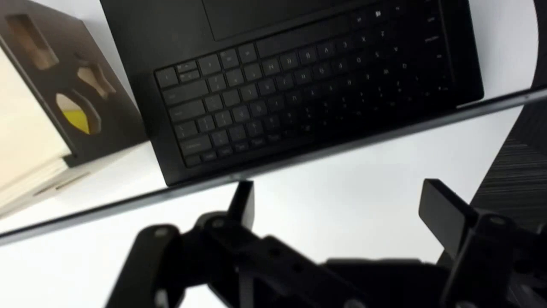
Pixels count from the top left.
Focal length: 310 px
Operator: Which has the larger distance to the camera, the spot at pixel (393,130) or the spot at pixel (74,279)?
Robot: The spot at pixel (74,279) is the more distant one.
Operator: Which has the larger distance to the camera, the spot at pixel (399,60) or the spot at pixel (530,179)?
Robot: The spot at pixel (530,179) is the more distant one.
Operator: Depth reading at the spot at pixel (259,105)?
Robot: I'd say 31.6 centimetres.
